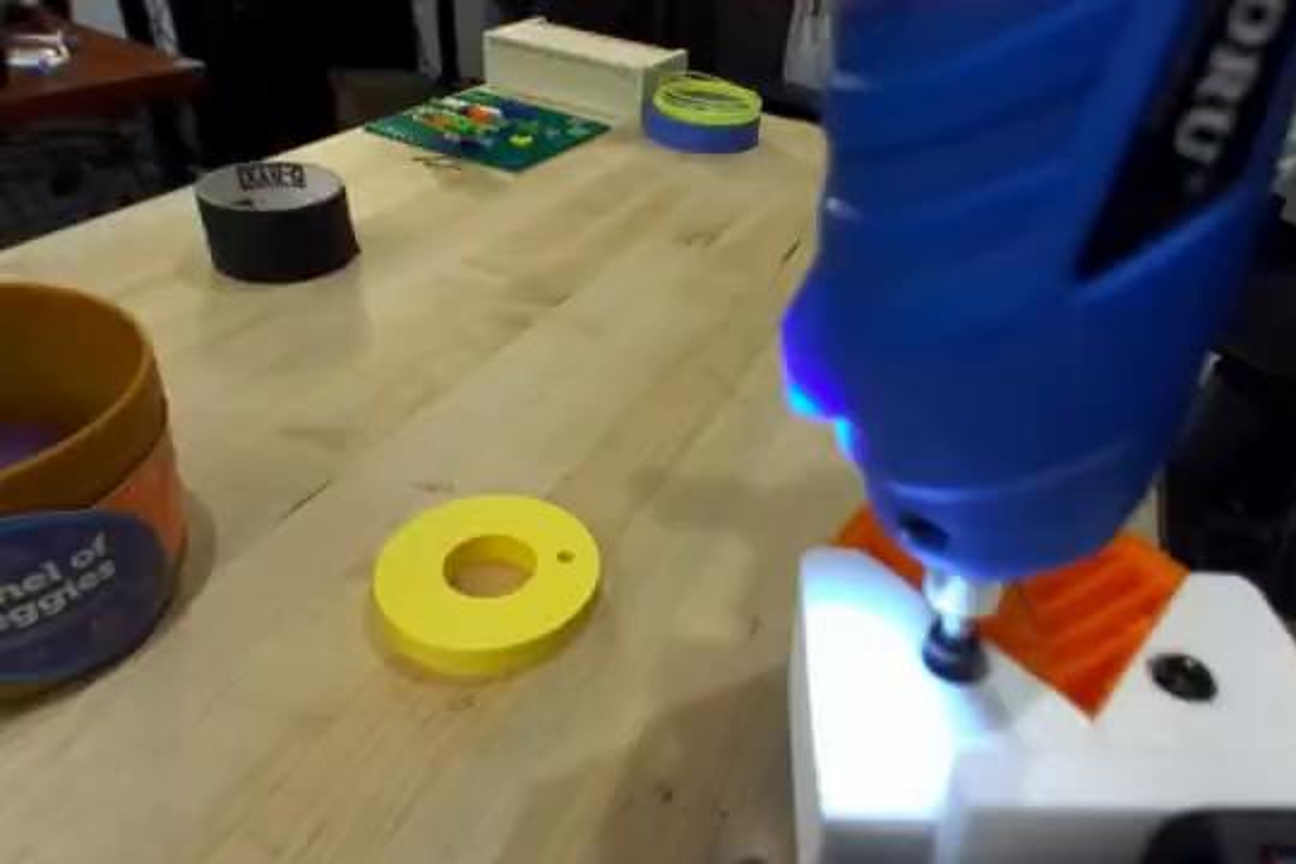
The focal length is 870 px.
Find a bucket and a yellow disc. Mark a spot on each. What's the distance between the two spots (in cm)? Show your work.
Bucket: pixel (73, 517), depth ≈ 27.3 cm
Yellow disc: pixel (488, 577), depth ≈ 37.2 cm
Offset in the image plane ≈ 10.5 cm
Depth offset = 37.2 - 27.3 = 9.9 cm
Total distance = sqrt(offset in the image plane^2 + depth offset^2) = sqrt(10.5^2 + 9.9^2) = 14.4 cm
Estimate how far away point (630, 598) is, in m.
0.375
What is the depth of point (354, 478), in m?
0.415
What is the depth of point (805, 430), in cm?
49.4
